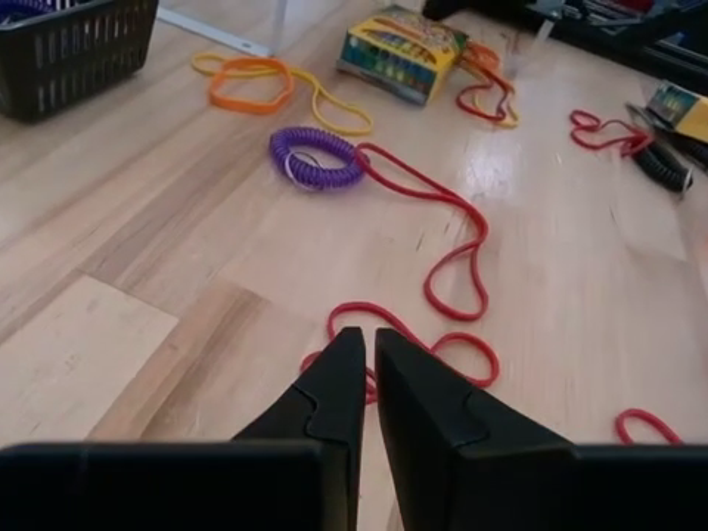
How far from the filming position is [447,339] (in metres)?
0.199

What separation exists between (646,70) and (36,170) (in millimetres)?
608

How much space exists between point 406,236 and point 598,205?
152 mm

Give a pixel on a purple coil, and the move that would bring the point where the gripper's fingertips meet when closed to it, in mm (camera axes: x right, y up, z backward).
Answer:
[316,155], offset (-26, 82, -159)

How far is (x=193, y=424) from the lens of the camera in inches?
5.82

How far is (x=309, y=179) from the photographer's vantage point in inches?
9.60

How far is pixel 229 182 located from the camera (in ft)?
0.769

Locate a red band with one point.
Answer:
[452, 273]

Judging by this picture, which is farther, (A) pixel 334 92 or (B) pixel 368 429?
(A) pixel 334 92

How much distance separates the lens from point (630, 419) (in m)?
0.198

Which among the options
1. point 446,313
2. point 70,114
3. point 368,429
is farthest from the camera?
point 70,114

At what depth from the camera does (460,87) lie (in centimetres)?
38.9

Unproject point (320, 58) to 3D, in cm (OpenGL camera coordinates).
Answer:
(-2.6, 15.7, -36.1)

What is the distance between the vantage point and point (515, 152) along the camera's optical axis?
0.336m

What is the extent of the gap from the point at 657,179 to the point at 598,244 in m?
0.124

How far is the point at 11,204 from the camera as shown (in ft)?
0.616

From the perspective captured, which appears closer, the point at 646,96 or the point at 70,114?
the point at 70,114

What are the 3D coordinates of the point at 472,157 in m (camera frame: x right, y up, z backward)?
(0.077, 0.070, -0.315)

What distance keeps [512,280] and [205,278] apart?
146mm
